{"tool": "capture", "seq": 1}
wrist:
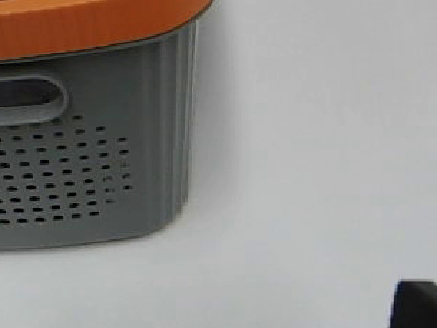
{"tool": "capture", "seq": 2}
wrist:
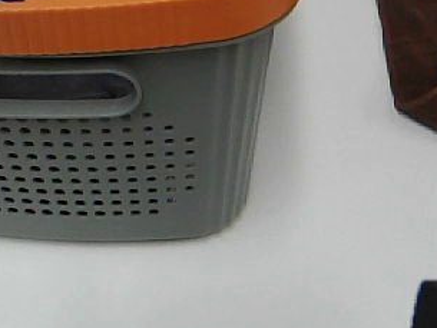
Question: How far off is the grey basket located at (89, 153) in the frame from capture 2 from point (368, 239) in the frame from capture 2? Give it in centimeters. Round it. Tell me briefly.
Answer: Just about 18 centimeters.

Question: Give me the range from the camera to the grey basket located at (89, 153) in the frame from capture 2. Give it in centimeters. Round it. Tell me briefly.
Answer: 36 centimeters, roughly.

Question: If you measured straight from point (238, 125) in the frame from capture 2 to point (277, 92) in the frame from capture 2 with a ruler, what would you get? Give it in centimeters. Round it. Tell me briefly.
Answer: They're about 17 centimeters apart.

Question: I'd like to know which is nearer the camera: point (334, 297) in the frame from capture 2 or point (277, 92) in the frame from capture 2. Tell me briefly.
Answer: Should be point (334, 297) in the frame from capture 2.

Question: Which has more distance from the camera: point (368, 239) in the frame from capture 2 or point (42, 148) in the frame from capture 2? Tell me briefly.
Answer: The more distant is point (368, 239) in the frame from capture 2.

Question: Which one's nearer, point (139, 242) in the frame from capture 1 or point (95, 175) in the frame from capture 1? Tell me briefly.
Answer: It looks like point (95, 175) in the frame from capture 1 is nearer.

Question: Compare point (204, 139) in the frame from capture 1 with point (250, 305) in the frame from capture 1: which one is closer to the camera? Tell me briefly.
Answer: Pretty sure it's point (250, 305) in the frame from capture 1.

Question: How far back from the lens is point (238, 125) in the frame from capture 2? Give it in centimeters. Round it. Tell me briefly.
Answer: Roughly 36 centimeters.

